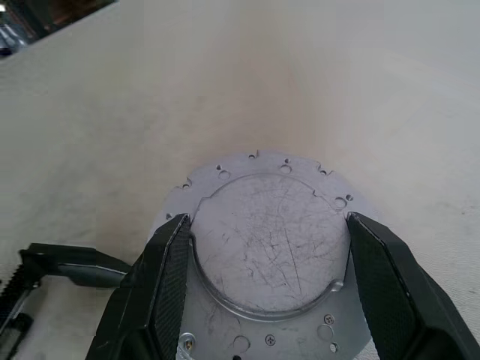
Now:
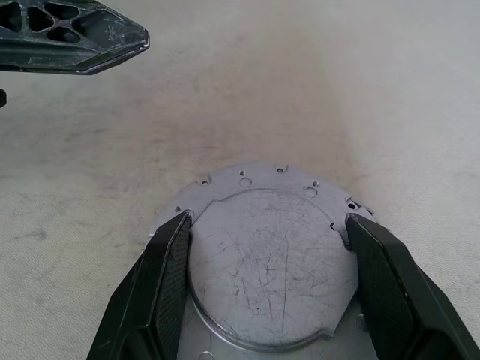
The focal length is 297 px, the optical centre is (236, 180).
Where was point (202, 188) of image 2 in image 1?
moved
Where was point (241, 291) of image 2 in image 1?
moved
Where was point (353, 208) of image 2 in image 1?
on the gripper
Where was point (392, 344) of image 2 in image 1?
on the gripper
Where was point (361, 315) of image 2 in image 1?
on the gripper
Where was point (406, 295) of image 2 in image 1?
on the gripper
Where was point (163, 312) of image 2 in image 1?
on the gripper
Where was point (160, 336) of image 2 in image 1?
on the gripper
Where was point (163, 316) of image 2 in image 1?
on the gripper
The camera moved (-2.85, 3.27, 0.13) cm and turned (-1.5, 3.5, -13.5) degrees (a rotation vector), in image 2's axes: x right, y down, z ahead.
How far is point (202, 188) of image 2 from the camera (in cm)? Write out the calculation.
Same point in image 1: it moved, so can't triangulate
Depth ≈ 12.0 cm
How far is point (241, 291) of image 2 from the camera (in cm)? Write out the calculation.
Same point in image 1: it moved, so can't triangulate
Depth ≈ 9.0 cm
